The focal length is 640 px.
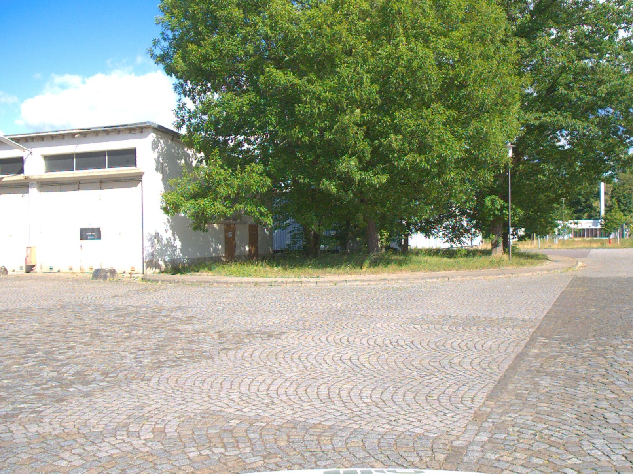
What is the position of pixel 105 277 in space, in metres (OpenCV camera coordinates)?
(-7.58, 1.38, 23.22)

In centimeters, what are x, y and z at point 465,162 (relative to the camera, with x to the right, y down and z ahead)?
(559, -270, 2386)

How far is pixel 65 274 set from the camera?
27201 millimetres

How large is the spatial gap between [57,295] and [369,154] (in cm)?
1211

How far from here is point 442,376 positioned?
6.72 meters

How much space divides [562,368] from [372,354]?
7.61ft

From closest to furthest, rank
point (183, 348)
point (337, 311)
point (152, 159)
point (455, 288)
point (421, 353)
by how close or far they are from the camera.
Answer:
point (421, 353), point (183, 348), point (337, 311), point (455, 288), point (152, 159)

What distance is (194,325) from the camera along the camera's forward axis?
11.4m

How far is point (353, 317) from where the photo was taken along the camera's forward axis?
11839 mm

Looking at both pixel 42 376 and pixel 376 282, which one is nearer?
pixel 42 376

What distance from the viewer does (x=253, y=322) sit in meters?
11.5

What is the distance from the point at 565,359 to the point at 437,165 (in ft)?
49.5

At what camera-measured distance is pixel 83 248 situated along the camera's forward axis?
26.8 metres

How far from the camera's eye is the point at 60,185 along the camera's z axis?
1074 inches

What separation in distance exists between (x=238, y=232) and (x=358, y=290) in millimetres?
13705

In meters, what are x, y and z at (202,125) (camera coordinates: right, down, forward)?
(-4.09, -3.85, 23.15)

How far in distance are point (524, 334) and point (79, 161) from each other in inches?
1001

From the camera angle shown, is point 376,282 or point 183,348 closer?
point 183,348

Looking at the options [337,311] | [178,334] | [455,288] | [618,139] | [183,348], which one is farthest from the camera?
[618,139]

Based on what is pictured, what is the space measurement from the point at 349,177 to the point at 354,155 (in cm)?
76

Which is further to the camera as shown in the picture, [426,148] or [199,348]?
[426,148]

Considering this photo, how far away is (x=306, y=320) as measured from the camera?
38.7ft

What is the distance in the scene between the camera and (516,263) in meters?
28.7
